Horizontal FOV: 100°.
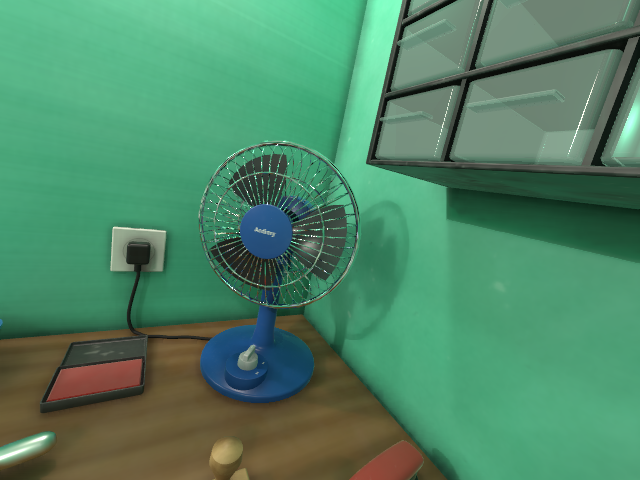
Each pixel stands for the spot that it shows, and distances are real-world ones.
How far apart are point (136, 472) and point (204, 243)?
0.969 feet

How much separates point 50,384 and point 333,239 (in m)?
0.435

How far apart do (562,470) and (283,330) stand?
46.8cm

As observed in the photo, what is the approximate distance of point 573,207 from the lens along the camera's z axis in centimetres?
28.1

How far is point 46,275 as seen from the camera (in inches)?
18.04

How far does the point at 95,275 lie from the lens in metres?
0.492

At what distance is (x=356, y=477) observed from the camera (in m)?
0.283

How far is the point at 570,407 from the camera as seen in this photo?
272 mm

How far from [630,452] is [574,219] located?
21.2 cm

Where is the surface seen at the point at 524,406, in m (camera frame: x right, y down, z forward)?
(0.230, 0.188, 0.305)

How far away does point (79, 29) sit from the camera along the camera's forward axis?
1.318 ft

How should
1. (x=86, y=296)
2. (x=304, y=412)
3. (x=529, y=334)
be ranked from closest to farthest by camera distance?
(x=529, y=334) → (x=304, y=412) → (x=86, y=296)

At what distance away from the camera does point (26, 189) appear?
1.375 feet

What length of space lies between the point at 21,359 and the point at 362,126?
71.8 centimetres

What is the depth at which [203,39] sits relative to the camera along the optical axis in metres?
0.478

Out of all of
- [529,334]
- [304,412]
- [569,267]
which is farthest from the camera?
[304,412]

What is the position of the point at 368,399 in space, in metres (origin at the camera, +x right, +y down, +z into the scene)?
(0.085, 0.280, 0.475)

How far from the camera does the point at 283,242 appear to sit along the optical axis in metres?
0.385

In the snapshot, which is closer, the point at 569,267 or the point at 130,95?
the point at 569,267

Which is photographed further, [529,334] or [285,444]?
[285,444]

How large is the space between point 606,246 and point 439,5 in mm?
277

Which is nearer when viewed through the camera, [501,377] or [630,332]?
[630,332]

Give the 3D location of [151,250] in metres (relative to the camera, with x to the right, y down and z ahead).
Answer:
(-0.322, 0.020, 0.517)
